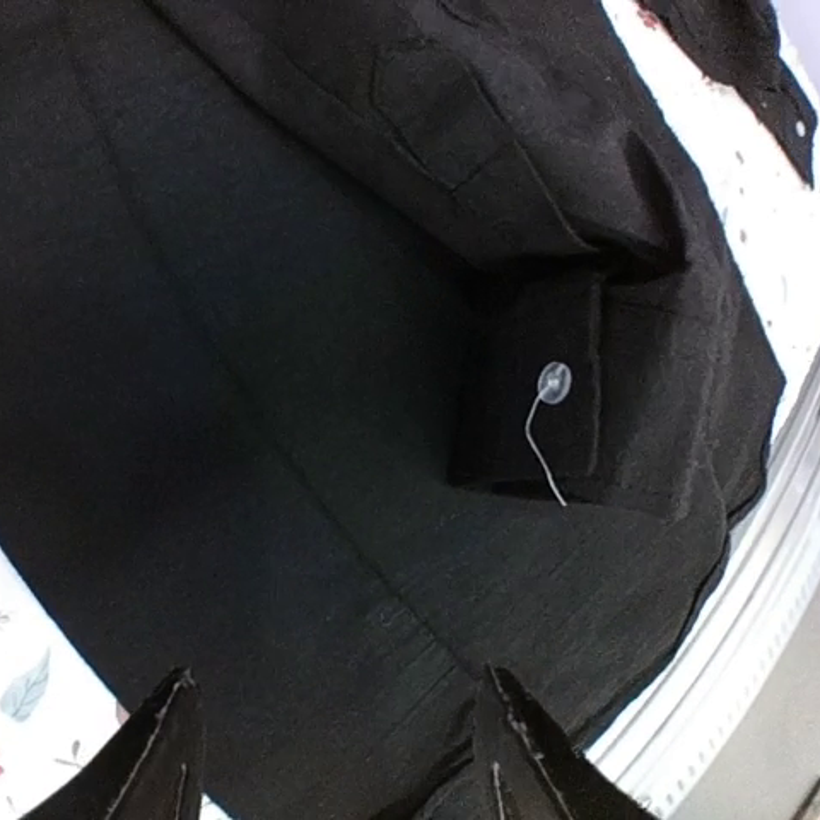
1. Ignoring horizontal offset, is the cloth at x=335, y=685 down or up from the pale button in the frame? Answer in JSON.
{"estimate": "down"}
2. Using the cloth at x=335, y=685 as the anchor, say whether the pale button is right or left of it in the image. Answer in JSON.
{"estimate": "right"}
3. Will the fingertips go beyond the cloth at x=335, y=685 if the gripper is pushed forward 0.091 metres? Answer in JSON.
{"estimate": true}
